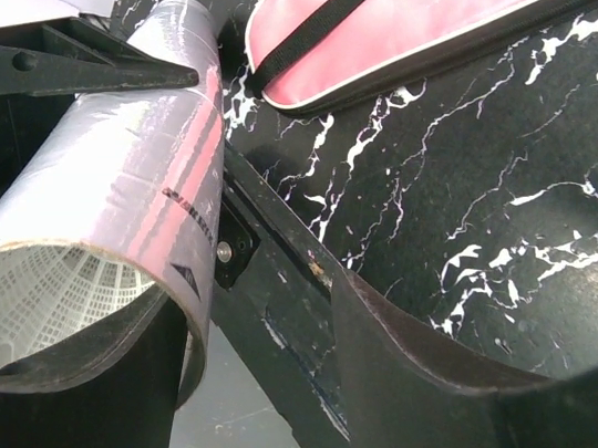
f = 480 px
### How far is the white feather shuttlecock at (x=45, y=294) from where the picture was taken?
13.8 cm.

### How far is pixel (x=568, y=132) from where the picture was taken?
26.5 cm.

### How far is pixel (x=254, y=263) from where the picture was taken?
44.2 cm.

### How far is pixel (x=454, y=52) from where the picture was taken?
29.2 cm.

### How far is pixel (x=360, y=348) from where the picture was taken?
10.3 cm.

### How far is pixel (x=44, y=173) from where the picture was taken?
13.6 cm.

